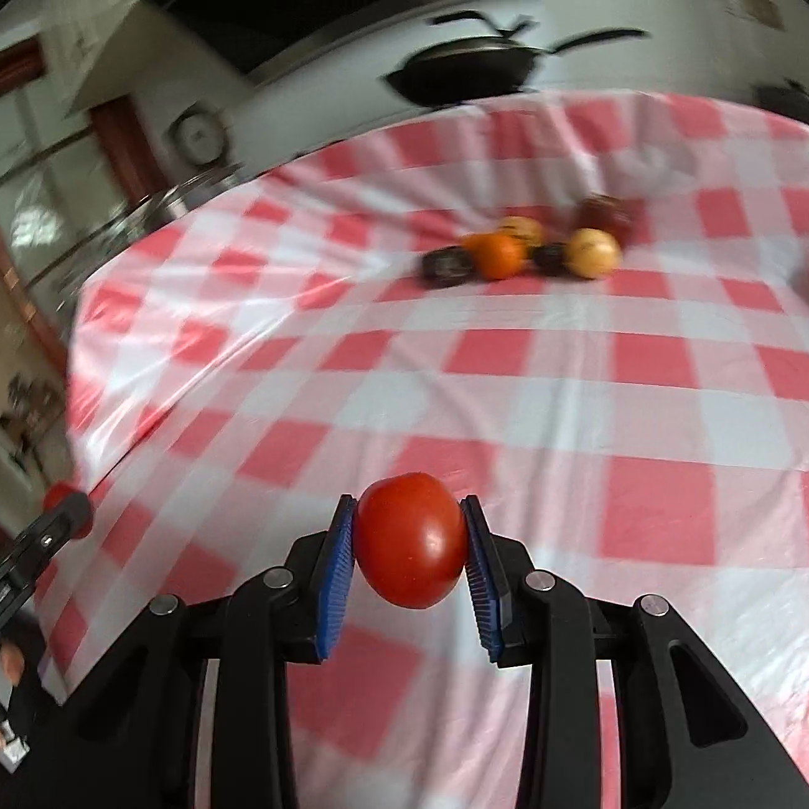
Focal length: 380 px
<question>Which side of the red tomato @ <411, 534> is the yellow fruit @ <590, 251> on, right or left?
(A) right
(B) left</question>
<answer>(A) right</answer>
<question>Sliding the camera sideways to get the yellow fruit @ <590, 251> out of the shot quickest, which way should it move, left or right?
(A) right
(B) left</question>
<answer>(B) left</answer>
